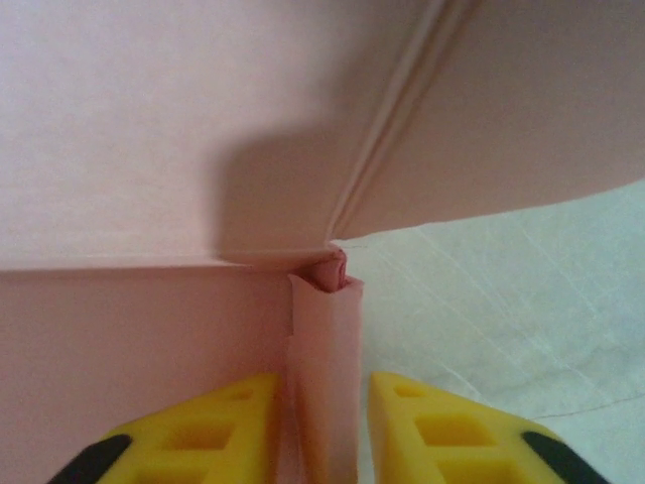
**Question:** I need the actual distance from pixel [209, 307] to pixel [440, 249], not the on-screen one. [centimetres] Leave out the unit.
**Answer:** 6.4

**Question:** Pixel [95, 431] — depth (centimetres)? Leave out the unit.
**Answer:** 9.6

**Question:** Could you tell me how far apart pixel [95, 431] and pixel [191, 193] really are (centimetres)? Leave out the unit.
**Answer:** 6.3

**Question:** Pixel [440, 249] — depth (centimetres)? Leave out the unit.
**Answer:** 11.1

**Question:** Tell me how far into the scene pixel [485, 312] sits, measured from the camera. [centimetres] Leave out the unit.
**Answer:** 11.4

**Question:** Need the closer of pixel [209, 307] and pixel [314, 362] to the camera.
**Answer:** pixel [314, 362]

